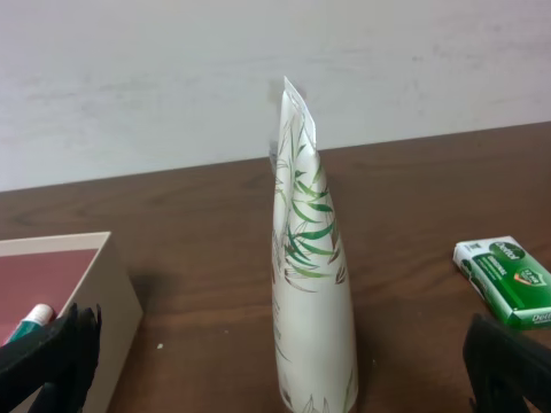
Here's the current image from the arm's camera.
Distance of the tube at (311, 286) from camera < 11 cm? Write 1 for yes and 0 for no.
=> 0
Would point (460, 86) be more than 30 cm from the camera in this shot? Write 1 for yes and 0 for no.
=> 1
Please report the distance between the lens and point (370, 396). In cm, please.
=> 25 cm.
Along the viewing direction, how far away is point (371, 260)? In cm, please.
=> 37 cm.
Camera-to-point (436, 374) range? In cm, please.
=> 26 cm.
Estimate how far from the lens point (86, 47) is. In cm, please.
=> 50 cm.
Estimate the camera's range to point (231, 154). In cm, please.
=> 60 cm.
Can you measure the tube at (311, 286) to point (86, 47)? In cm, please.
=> 50 cm.
